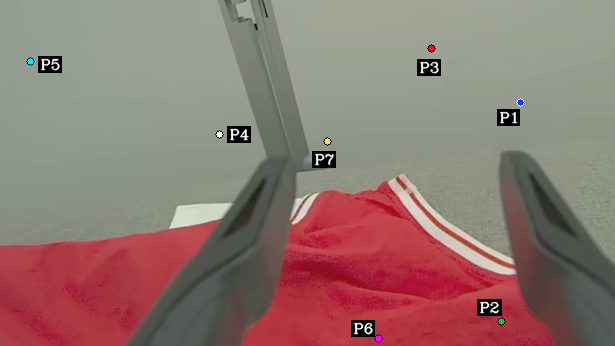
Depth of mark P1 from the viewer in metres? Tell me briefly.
Looks like 0.702 meters.
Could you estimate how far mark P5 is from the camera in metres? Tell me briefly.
Maybe 0.858 meters.
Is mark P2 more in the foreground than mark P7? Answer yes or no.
Yes
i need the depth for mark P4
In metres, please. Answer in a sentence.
It's 0.846 meters away.
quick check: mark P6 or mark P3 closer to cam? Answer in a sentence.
That would be mark P6.
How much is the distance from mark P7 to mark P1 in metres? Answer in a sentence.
My estimate is 0.299 meters.
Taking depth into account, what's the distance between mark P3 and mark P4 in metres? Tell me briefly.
About 0.364 meters, straight-line.
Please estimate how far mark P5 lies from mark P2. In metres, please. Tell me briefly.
About 0.846 meters apart.
